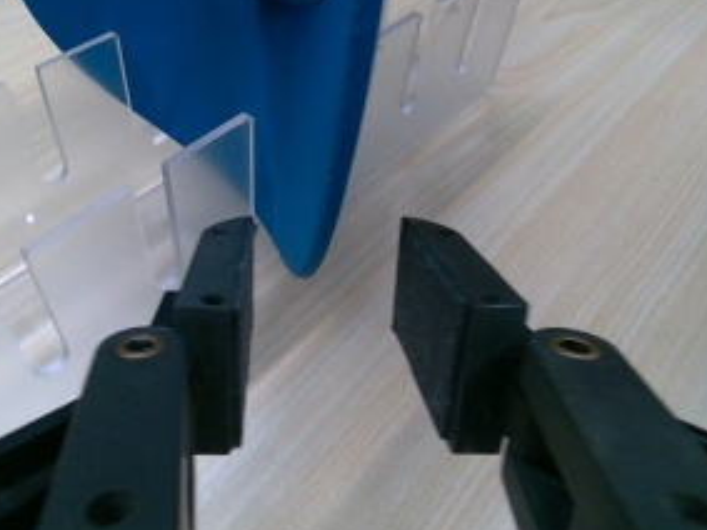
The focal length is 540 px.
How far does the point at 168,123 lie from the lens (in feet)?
0.608

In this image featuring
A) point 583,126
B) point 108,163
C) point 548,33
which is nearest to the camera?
point 108,163

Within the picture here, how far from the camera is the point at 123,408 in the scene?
61mm

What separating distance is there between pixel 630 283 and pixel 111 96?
19.7 cm

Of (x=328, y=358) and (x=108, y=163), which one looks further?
(x=108, y=163)

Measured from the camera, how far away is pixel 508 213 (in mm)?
223

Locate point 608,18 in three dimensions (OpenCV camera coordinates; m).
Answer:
(0.144, -0.141, 0.328)

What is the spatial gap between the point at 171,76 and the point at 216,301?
0.119 meters

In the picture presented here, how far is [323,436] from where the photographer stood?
0.160 meters

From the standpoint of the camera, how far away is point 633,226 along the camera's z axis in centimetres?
22.3

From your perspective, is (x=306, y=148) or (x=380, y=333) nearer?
(x=306, y=148)

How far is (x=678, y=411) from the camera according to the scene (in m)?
0.175

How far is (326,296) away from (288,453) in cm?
5.7

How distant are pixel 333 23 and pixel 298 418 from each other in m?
0.109

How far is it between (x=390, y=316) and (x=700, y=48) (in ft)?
0.823

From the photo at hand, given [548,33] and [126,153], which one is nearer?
[126,153]

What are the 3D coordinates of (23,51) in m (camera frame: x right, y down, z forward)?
(-0.180, -0.117, 0.276)

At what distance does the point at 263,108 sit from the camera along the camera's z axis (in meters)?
0.143

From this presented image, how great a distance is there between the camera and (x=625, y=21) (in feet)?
1.075

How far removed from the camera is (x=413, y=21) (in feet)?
0.600

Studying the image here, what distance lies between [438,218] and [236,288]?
145 mm

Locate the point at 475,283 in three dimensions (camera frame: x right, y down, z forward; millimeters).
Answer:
(19, 3, 88)

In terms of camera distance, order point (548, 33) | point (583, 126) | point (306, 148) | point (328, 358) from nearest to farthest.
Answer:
1. point (306, 148)
2. point (328, 358)
3. point (583, 126)
4. point (548, 33)
